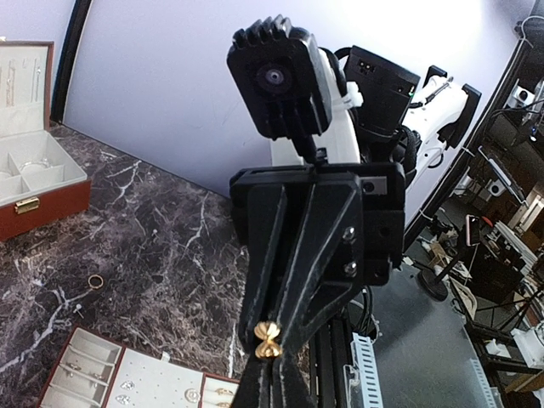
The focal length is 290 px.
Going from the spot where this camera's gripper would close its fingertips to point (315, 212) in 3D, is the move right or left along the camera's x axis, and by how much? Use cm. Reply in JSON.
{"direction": "right", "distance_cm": 1.9}

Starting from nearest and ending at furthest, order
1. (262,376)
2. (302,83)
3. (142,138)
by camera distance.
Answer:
(262,376), (302,83), (142,138)

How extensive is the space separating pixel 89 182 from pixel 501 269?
3.721 metres

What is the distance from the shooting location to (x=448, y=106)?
0.321 meters

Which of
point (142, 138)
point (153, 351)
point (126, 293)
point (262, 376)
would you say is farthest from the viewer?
point (142, 138)

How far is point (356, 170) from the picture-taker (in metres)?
0.149

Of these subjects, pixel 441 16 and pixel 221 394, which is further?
pixel 441 16

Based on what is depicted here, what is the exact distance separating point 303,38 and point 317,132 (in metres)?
0.042

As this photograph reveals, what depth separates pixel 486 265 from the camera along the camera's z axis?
100.71 inches

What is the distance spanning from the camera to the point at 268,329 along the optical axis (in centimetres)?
9.3

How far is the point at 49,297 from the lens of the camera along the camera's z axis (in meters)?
0.273

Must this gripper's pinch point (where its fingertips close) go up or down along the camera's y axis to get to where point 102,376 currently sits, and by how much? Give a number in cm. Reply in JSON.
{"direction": "down", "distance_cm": 11.5}

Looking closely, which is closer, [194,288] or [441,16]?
[194,288]

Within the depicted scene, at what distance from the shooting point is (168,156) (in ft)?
2.264

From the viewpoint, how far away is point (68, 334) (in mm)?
253

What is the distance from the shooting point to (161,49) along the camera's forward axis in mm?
568

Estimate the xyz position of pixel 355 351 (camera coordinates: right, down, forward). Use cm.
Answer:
(14.6, 23.6, 41.7)

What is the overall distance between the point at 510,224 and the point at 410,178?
502.3 cm

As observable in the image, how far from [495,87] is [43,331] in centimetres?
95.2

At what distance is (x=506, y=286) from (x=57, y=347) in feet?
12.948

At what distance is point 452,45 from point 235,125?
21.22 inches

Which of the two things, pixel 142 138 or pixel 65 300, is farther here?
pixel 142 138

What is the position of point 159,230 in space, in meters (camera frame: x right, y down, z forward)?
(-0.176, 0.042, 0.464)

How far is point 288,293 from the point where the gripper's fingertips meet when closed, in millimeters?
25

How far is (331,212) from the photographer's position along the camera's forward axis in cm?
12.3

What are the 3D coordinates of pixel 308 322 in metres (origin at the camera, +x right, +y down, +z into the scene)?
(0.019, 0.050, 0.117)

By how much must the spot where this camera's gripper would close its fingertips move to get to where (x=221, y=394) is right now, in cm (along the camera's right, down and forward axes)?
(-4.9, 14.7, 17.1)
